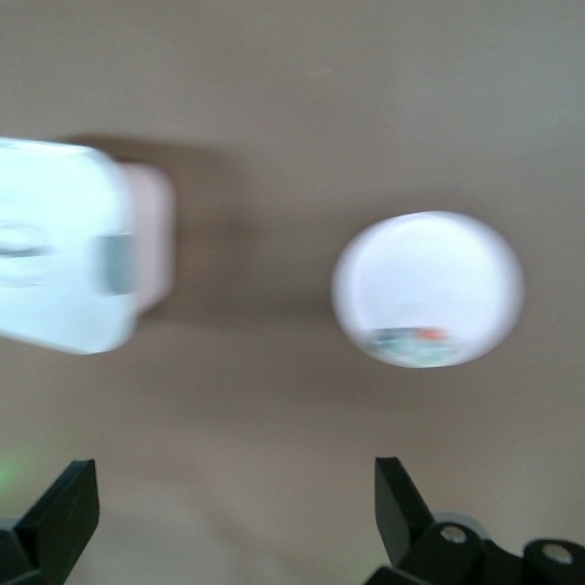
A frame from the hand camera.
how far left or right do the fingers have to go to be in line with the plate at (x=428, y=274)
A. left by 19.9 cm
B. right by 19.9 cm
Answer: B
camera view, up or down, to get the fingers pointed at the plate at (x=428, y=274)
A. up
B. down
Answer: A
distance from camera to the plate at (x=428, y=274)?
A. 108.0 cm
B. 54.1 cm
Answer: B
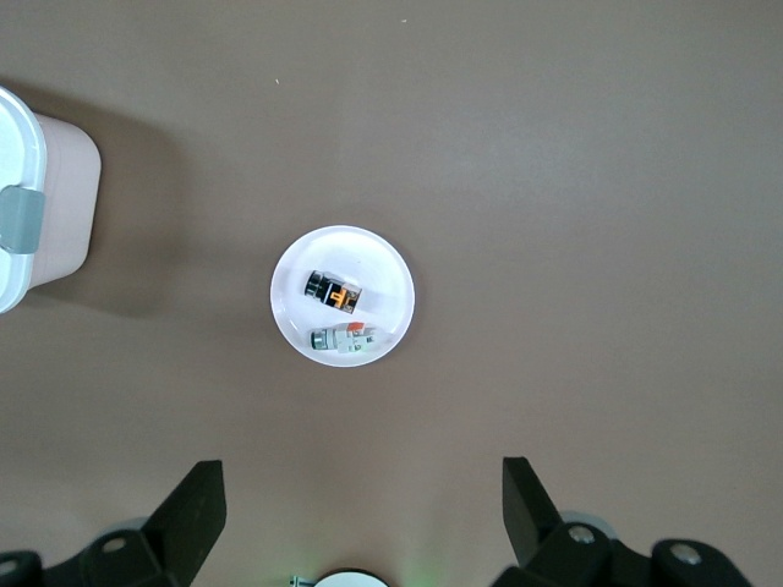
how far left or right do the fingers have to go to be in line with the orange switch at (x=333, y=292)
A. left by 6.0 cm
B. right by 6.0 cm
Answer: A
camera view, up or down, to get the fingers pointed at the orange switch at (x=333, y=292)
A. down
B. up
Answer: B
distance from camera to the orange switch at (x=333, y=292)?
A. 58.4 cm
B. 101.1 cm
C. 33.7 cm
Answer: A
